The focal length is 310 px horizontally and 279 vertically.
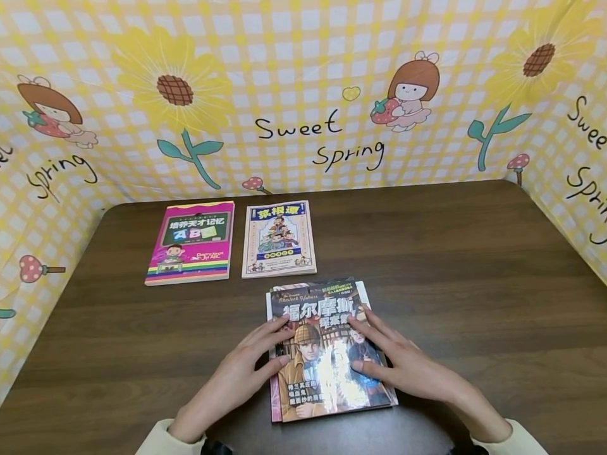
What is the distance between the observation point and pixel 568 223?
0.62 m

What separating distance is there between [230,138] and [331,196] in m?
0.29

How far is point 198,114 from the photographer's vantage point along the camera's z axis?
1.796 feet

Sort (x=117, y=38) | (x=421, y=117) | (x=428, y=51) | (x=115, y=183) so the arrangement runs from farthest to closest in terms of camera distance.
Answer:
(x=115, y=183) → (x=421, y=117) → (x=428, y=51) → (x=117, y=38)

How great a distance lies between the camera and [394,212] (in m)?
0.71

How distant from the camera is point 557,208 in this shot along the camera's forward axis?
2.106 feet

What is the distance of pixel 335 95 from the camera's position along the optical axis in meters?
0.54

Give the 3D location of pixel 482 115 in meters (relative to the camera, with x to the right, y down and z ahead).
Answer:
(0.356, -0.248, 0.612)

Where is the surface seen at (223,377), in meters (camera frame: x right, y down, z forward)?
(-0.099, 0.206, 0.382)

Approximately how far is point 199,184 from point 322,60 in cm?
39.5

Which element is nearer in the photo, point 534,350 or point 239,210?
point 534,350

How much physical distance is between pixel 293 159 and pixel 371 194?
0.24m

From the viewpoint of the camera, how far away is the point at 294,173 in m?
0.69

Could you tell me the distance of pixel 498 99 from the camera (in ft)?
1.93

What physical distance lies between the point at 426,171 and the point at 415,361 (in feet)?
1.64

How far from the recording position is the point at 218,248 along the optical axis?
2.068 ft

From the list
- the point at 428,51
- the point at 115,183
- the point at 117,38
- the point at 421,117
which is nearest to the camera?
the point at 117,38

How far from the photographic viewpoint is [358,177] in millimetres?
733

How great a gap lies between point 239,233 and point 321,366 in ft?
1.16

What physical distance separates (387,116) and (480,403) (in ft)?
1.73

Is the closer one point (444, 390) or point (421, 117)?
point (444, 390)

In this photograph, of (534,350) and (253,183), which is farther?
(253,183)

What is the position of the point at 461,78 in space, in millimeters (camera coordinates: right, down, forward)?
(279, -293, 544)
